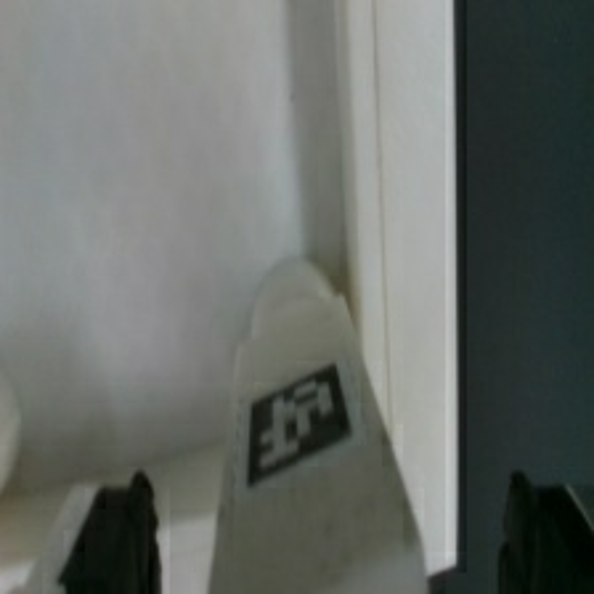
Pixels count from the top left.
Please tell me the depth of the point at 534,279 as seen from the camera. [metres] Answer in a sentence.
From where the picture was taken, the point at 534,279 is about 0.156 m away.
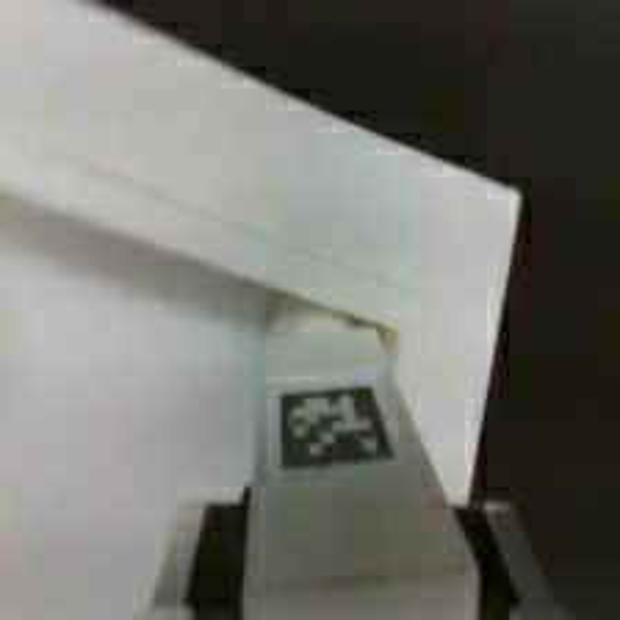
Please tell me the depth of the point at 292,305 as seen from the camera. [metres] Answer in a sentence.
From where the picture was taken, the point at 292,305 is about 0.115 m away.
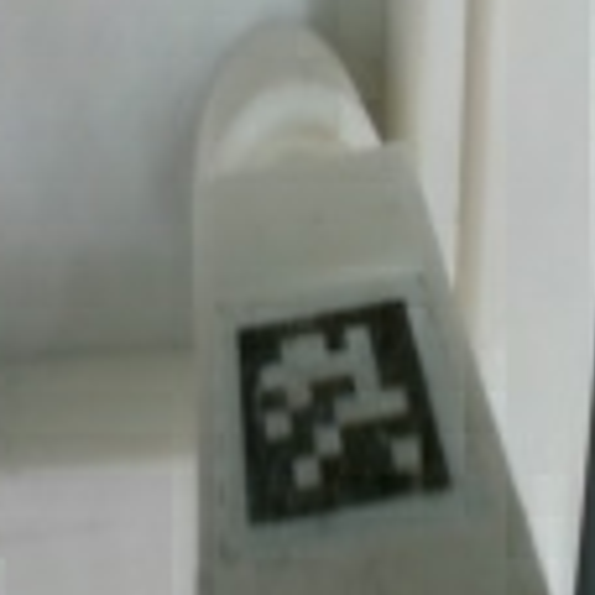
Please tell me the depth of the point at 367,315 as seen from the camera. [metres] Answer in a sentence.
From where the picture was taken, the point at 367,315 is about 0.097 m away.
